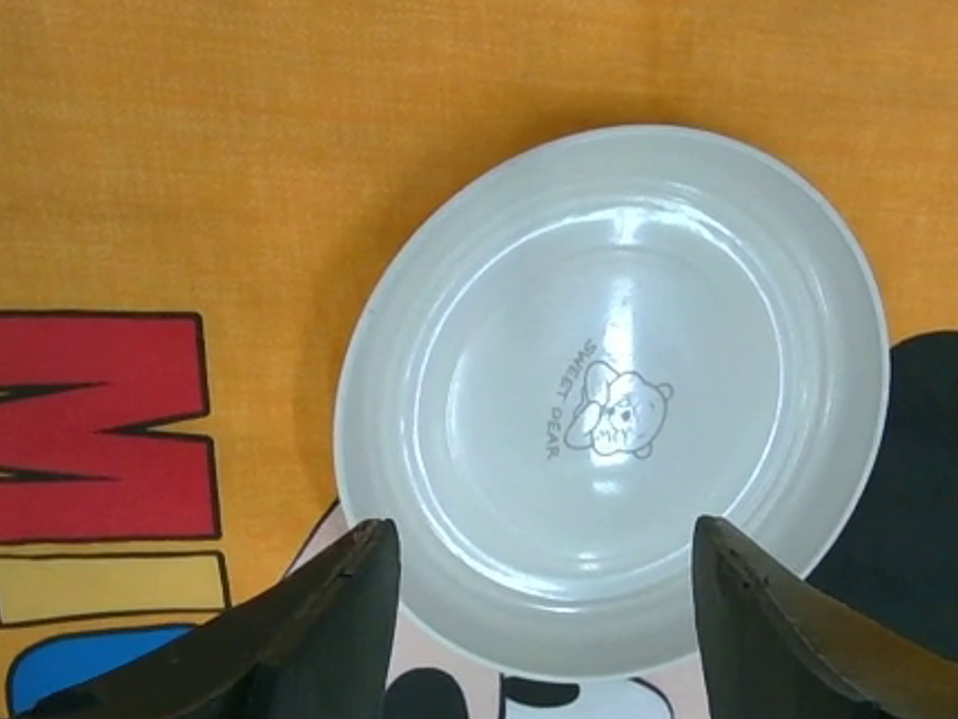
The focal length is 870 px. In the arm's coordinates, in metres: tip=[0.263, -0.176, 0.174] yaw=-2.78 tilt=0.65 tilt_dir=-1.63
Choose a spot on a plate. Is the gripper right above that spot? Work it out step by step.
Plate: pixel (627, 341)
Spot straight below the gripper: (416, 367)
Error right in the picture ≈ 0.076 m
Error up in the picture ≈ 0.002 m
Picture right, in the arm's axes = (cos(yaw), sin(yaw)) = (cos(-2.78), sin(-2.78)) = (-0.935, -0.354)
Picture up, in the arm's axes = (-sin(yaw), cos(yaw)) = (0.354, -0.935)
Move = error right × picture right + error up × picture up = 0.076 × (-0.935, -0.354) + 0.002 × (0.354, -0.935) = (-0.070, -0.029) m
Target = tip + move = (0.263, -0.176) + (-0.070, -0.029) = (0.193, -0.205) m
Length of the move = √((-0.070)² + (-0.029)²) = 0.076 m
Lined up (within 0.02 m)? 0.076 ≥ 0.02, so no
